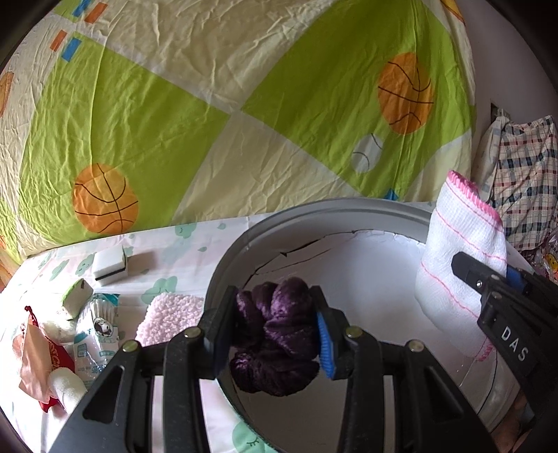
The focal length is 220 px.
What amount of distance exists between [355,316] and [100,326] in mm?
241

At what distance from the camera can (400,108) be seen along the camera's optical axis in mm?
268

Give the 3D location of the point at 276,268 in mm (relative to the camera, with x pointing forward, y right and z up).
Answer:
(230, 4, -33)

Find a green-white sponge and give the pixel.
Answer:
[77, 294]

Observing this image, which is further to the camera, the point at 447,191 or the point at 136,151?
the point at 136,151

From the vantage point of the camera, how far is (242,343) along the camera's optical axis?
0.09 m

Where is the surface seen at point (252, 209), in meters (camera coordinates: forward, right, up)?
(0.361, -0.034, 0.049)

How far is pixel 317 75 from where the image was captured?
0.788 feet

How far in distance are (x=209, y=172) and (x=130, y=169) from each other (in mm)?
127

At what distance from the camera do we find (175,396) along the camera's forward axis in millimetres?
44

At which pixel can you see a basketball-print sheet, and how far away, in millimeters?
(209, 105), 235 millimeters

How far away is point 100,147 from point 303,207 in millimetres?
310

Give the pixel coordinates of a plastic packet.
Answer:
(96, 342)

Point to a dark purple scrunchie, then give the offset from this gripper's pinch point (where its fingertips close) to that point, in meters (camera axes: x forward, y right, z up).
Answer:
[276,338], offset (-0.043, 0.002, -0.010)

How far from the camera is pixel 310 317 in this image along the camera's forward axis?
3.77 inches

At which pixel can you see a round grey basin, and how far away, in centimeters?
(314, 216), 24.5 centimeters

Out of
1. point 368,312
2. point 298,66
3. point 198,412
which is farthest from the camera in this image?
point 298,66

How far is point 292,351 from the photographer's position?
0.275ft

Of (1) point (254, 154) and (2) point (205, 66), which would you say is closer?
(2) point (205, 66)

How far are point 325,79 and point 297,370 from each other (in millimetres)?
346

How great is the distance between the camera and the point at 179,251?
29.1 cm

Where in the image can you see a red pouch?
[38,352]

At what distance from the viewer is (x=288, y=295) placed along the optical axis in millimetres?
96
